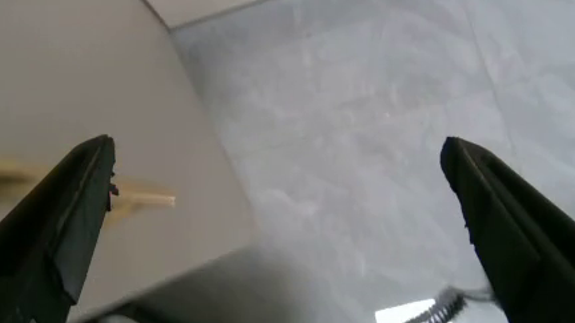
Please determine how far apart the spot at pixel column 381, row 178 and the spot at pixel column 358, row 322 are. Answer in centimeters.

24.7 centimeters

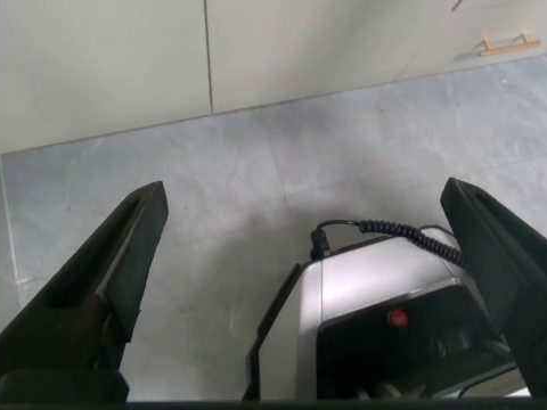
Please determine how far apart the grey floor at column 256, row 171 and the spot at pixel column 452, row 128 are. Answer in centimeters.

51.2 centimeters

